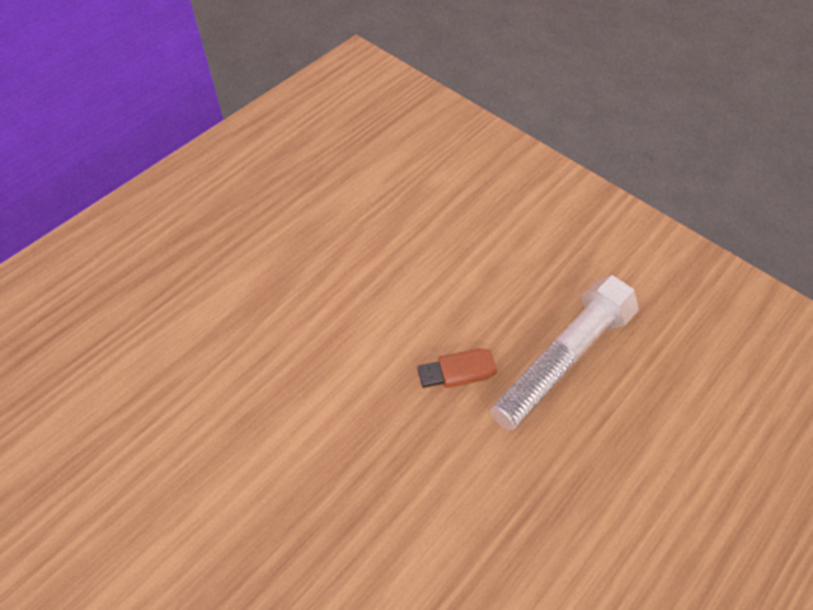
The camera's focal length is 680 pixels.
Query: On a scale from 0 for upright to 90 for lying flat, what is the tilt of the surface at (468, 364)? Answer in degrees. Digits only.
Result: 90
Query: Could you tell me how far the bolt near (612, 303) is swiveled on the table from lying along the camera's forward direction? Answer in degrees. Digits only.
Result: 43
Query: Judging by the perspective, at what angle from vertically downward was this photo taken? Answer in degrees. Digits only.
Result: 34
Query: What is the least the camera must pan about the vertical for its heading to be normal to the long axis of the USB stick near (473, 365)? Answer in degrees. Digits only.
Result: 13
